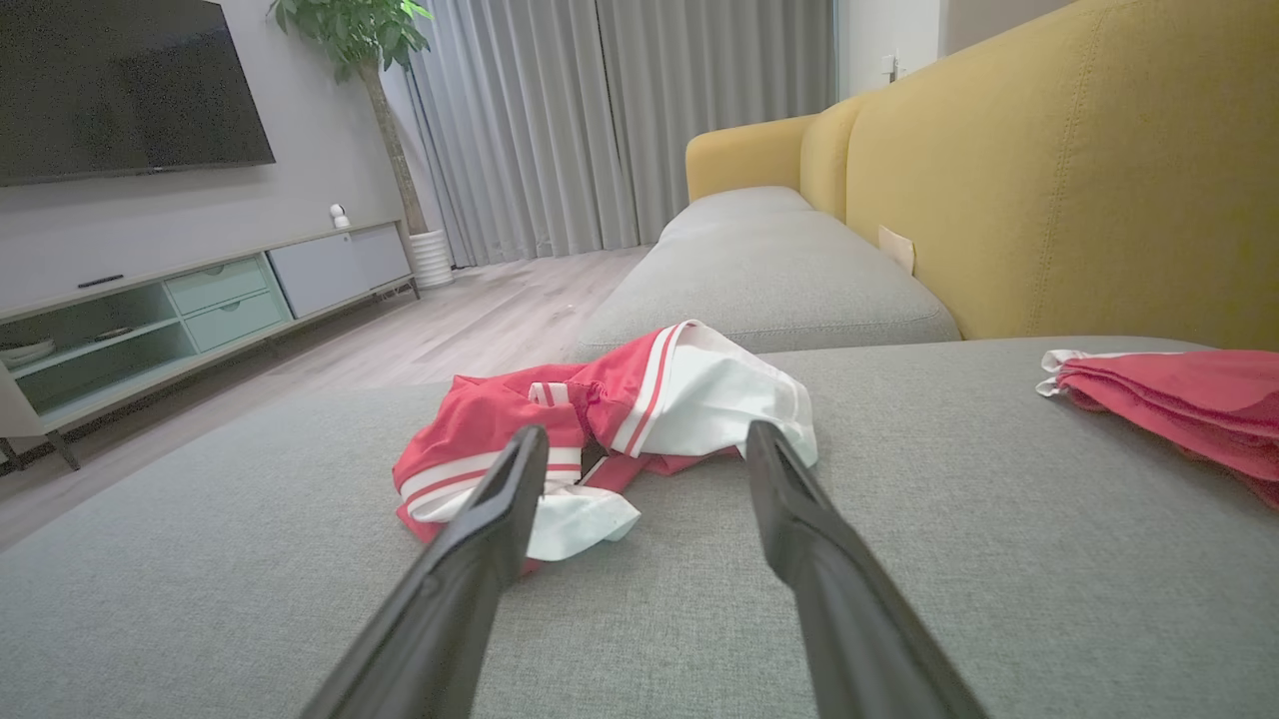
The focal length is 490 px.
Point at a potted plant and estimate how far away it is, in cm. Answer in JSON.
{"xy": [366, 33], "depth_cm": 281.4}
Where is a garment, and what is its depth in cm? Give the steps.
Position in the image: (663, 400)
Edge pixels: (401, 494), (807, 395)
Apparent span = √((807 − 401)² + (494 − 395)²) = 418 px
Real span ≈ 23.4 cm
Distance from the camera = focal length × real span / apparent span = 490 × 23.4 / 418 = 27.4 cm
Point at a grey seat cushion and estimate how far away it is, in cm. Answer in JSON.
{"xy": [1076, 550], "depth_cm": 21.3}
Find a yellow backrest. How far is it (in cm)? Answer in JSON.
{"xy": [1063, 158], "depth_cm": 48.0}
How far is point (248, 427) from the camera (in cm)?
52.1
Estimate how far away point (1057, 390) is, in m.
0.32
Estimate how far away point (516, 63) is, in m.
3.45
